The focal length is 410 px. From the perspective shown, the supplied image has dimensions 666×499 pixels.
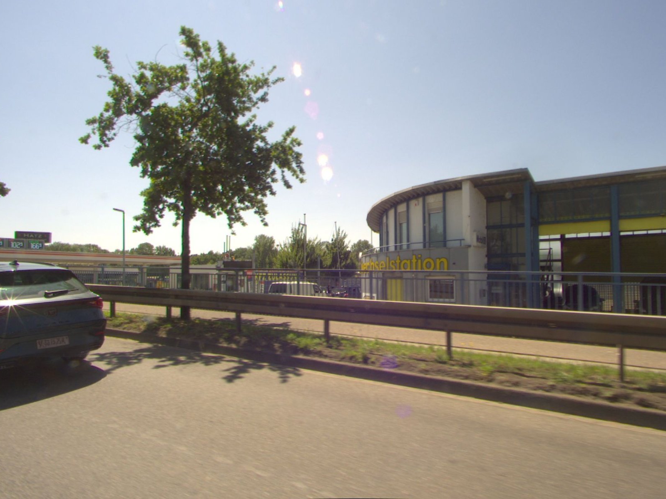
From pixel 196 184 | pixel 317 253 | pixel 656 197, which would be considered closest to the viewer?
pixel 196 184

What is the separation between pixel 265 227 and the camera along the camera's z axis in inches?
426

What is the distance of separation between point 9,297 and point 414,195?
18.1 m

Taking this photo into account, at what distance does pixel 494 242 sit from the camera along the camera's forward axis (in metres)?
19.4

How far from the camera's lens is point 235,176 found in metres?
9.44

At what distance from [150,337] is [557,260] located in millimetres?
26785

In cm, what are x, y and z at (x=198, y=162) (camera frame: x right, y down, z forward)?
(-282, -176, 881)

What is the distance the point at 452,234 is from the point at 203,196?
1200 cm

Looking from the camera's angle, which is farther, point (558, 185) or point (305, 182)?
point (558, 185)

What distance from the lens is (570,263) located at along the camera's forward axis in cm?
2627

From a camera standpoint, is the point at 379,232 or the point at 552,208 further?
the point at 379,232

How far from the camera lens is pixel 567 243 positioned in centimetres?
2641

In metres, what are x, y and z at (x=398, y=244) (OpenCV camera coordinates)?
(3.60, -0.26, 22.08)

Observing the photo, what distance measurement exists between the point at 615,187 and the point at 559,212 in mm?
2288

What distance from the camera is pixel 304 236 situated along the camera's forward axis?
34078 millimetres

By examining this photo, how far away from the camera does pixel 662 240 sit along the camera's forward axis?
23.4m

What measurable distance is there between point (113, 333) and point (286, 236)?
99.5 feet

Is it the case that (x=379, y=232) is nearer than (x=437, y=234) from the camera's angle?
No

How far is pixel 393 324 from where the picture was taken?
5.51 meters

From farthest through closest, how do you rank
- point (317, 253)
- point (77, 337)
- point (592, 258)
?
point (317, 253), point (592, 258), point (77, 337)

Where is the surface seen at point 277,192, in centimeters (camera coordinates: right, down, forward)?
(-126, -125, 948)

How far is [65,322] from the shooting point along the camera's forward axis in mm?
5071

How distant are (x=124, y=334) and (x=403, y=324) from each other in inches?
218
